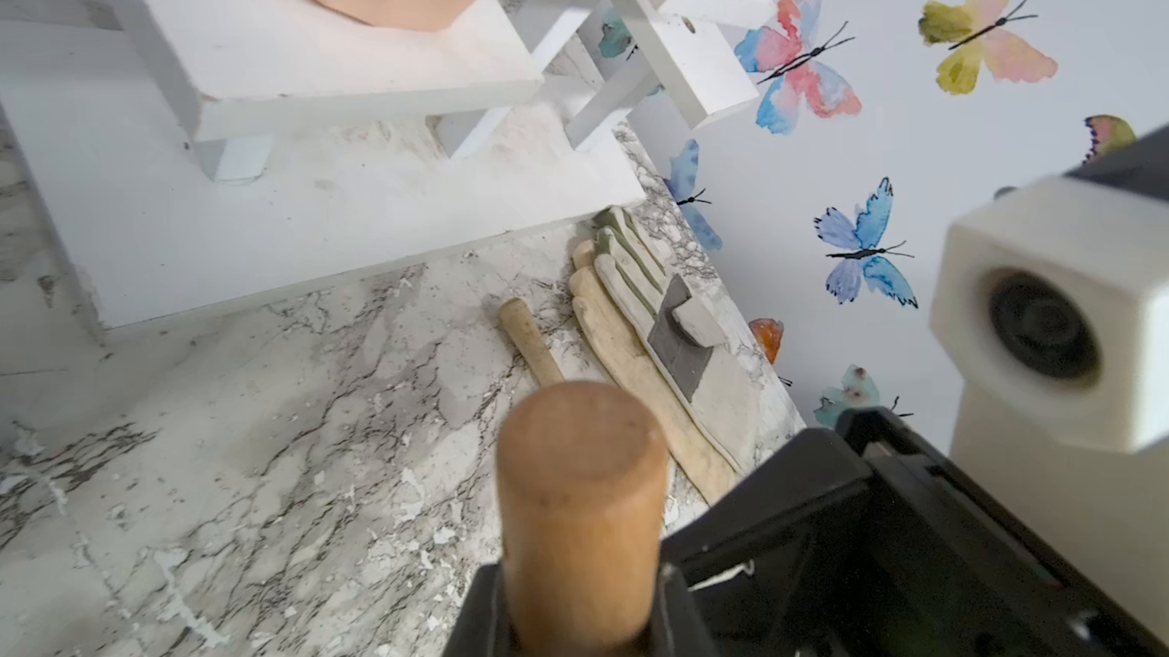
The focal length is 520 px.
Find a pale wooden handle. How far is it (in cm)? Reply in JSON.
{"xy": [587, 471], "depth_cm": 5.8}
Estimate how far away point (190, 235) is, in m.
0.253
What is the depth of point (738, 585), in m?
0.114
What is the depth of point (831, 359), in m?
0.712
